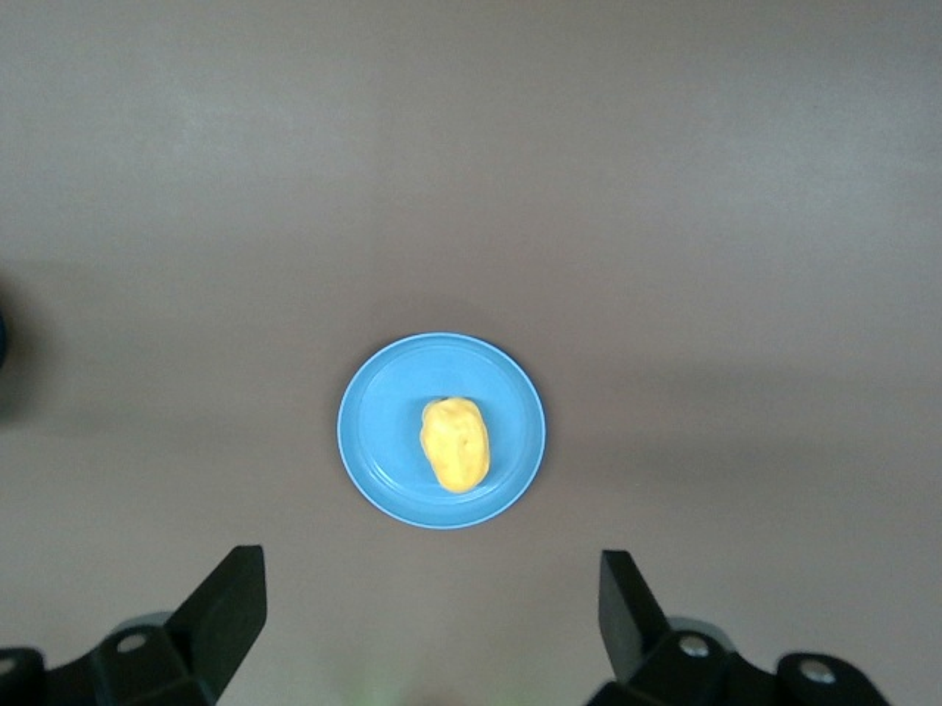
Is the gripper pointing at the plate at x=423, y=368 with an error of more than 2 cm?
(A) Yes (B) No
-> A
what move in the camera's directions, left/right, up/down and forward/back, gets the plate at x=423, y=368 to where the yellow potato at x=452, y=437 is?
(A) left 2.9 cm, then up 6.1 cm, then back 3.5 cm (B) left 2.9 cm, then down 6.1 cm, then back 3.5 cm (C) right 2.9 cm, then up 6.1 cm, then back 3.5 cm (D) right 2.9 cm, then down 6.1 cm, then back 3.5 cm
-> D
